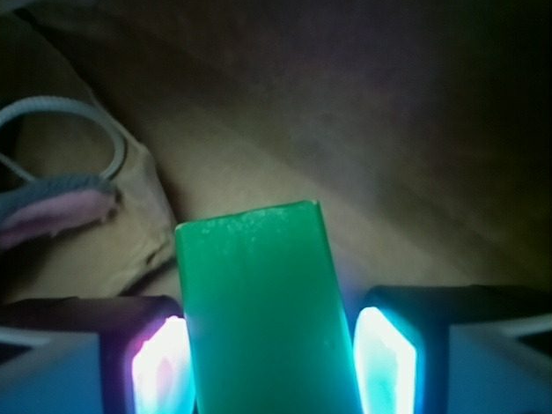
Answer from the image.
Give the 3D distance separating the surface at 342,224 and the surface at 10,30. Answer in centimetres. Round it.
12 cm
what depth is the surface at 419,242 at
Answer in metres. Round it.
0.07 m
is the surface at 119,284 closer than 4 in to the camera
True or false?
True
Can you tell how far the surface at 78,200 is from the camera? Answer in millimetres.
60 mm
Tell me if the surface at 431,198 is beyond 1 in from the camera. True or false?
True
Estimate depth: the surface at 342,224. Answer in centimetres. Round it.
7 cm
